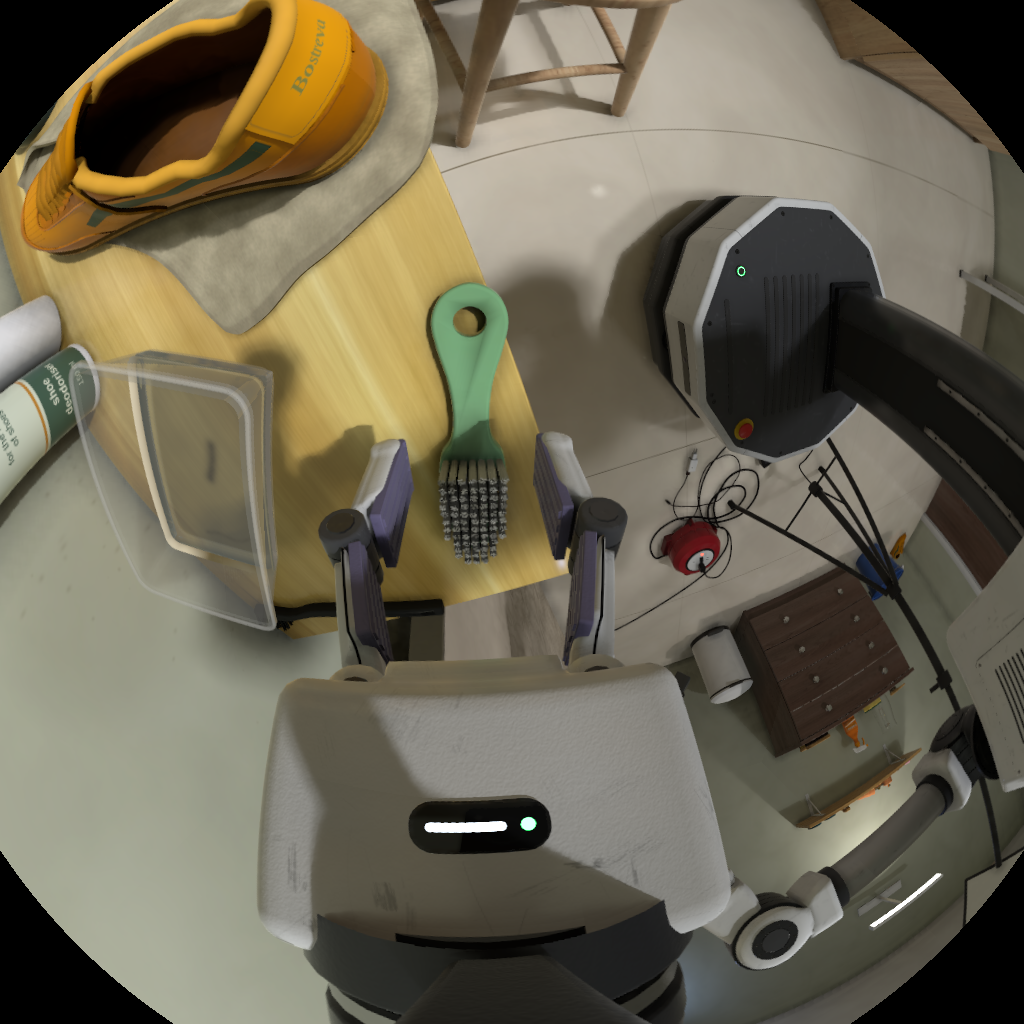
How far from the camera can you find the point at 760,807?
1.166m

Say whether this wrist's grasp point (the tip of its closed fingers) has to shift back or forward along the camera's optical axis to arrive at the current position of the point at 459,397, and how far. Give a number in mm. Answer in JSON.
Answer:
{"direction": "forward", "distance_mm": 31}

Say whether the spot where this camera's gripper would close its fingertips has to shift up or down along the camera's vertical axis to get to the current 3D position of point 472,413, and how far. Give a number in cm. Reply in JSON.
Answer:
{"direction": "up", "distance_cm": 3.6}

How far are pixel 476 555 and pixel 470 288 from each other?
14.1 centimetres

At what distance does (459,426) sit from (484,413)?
0.014 meters

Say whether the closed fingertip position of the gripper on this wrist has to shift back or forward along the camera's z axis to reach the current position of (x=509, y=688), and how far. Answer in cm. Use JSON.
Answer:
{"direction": "back", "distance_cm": 8.2}

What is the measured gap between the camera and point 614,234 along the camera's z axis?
1.872 feet

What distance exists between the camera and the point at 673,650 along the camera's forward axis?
183.7 centimetres

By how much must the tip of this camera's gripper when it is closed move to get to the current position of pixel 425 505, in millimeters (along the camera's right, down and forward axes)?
(-37, 8, 82)

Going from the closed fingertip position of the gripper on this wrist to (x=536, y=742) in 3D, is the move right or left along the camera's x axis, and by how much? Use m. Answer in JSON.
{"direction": "right", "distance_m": 0.018}

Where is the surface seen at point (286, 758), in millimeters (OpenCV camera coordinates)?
(-34, 38, 40)

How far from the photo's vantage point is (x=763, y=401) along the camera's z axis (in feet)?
1.861

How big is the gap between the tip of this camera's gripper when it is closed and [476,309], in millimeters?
78

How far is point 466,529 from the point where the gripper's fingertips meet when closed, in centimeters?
6.6

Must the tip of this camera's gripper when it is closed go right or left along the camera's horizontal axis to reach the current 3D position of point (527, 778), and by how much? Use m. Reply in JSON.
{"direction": "right", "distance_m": 0.017}

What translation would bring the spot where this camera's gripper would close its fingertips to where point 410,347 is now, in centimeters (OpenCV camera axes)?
(-3.2, -6.4, 1.9)

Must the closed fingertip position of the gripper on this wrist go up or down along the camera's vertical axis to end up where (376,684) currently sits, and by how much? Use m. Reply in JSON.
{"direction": "down", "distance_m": 0.040}

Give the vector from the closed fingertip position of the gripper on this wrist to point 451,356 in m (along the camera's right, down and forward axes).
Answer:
(-0.012, -0.057, 0.017)

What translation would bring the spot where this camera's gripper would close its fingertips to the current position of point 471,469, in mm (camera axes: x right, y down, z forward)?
(-5, -9, 46)

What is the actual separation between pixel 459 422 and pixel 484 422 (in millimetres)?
12
